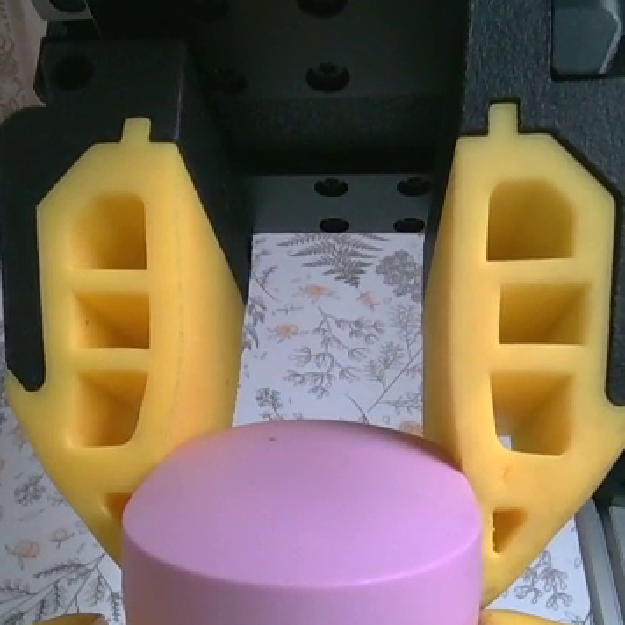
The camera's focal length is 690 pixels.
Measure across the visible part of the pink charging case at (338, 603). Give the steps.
Actual span ≈ 3.6 cm
Opposite edges: (125, 603), (478, 603)
Span in pixels = 478 - 125 = 353 px
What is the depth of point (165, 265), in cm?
9.0
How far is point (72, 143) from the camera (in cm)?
9.0
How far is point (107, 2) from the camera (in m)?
0.09
